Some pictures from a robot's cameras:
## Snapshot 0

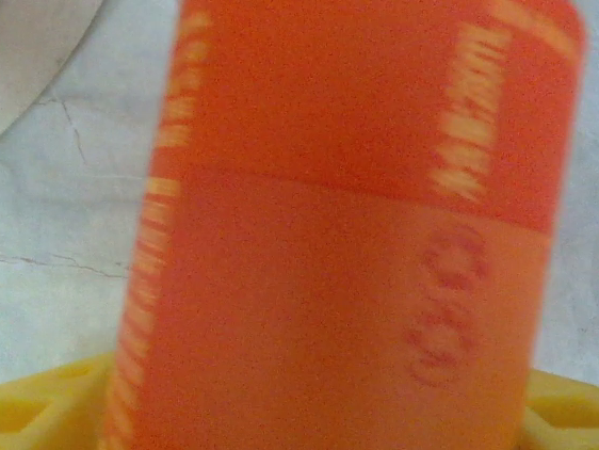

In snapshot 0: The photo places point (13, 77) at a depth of 0.093 m.
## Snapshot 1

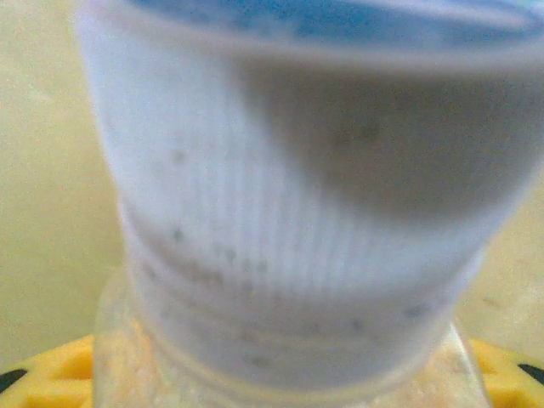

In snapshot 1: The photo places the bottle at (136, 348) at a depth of 0.071 m.
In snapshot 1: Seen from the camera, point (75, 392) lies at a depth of 0.057 m.
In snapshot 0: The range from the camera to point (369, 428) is 0.056 m.
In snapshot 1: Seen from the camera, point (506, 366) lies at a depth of 0.062 m.
